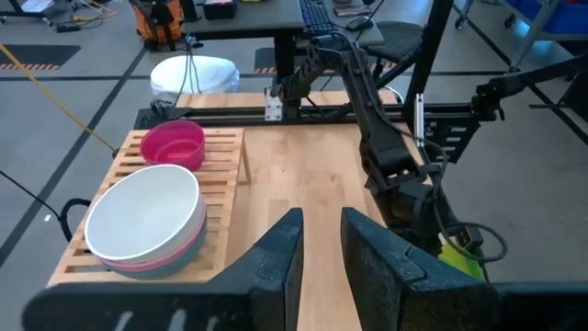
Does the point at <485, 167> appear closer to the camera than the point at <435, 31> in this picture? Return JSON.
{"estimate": false}
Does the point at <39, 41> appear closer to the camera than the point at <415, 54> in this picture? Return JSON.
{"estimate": false}
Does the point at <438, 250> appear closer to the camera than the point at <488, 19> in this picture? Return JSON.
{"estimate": true}
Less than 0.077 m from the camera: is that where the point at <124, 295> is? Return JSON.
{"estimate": true}
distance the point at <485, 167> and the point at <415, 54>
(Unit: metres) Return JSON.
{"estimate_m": 1.603}
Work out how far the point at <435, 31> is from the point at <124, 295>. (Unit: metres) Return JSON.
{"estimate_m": 0.869}
